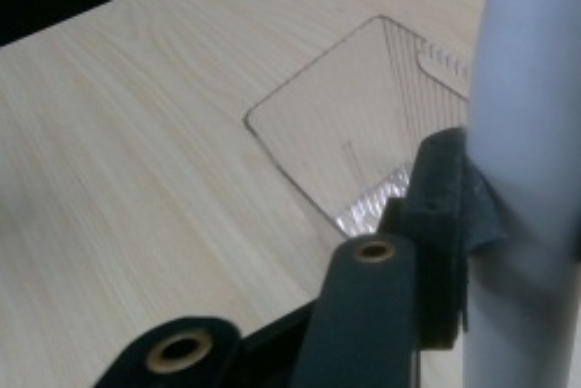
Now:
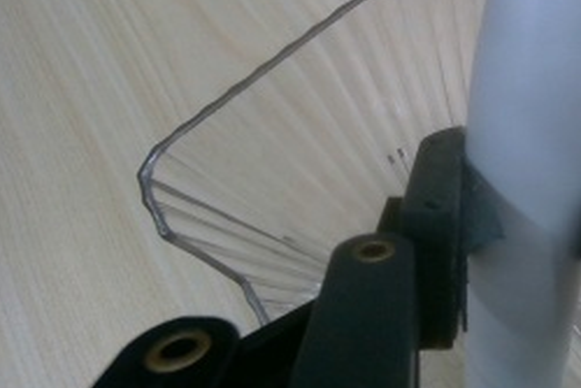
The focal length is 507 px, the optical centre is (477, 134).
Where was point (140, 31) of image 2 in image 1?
[190, 127]
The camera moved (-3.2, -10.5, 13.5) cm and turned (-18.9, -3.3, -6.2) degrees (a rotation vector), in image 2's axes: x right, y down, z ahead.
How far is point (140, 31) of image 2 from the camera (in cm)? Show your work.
In image 1: (190, 127)
Lens distortion: small
With the camera's turn undone = (190, 127) rotated by (18.9, 3.3, 6.2) degrees = (221, -76)
Parallax in y = -76 - 31 = -107 px
Pixels from centre = -76 - 134 = -210 px
Depth = (focal length * move down - pixels from centre * move ahead) / parallax = (507 * (-10.5) - (-210) * 13.5) / (-107) = (-5323.5 - (-2835)) / (-107) = -2488.5 / (-107) = 23.3 cm
